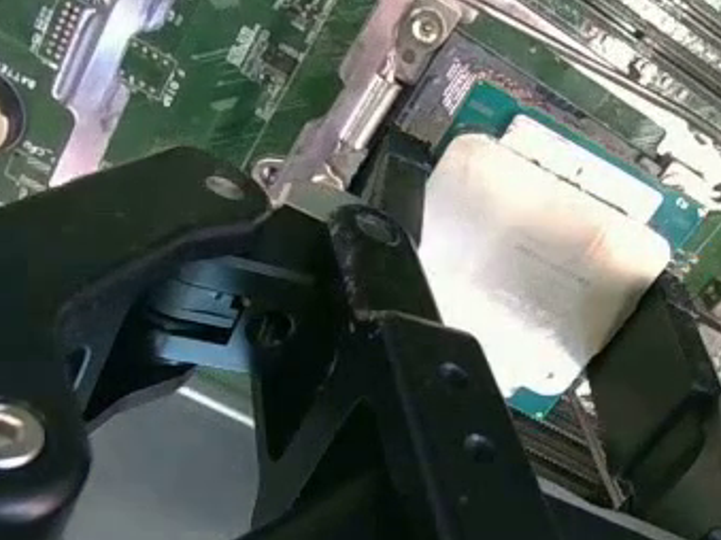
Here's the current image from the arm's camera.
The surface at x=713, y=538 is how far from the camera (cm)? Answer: I'd estimate 9.5 centimetres.
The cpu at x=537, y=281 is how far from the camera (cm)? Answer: I'd estimate 14.7 centimetres.
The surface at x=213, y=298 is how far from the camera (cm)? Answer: I'd estimate 11.0 centimetres.
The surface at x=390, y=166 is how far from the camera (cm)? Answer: I'd estimate 14.1 centimetres.
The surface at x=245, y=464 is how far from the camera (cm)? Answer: I'd estimate 22.5 centimetres.
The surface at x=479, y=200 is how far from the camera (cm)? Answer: I'd estimate 14.1 centimetres.
